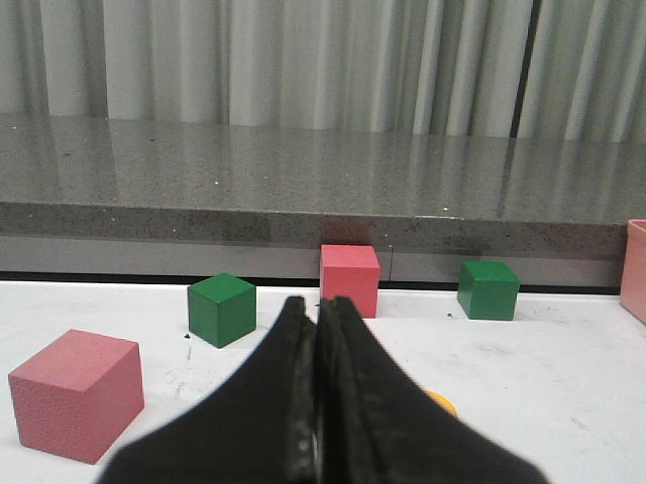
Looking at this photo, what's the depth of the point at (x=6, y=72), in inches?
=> about 43.2 inches
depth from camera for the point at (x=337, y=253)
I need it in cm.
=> about 54.2 centimetres
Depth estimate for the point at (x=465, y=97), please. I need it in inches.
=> about 45.5 inches
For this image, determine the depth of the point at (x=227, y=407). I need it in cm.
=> about 7.1 centimetres
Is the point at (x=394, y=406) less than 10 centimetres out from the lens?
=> yes
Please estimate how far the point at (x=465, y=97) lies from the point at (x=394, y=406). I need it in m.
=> about 1.171 metres
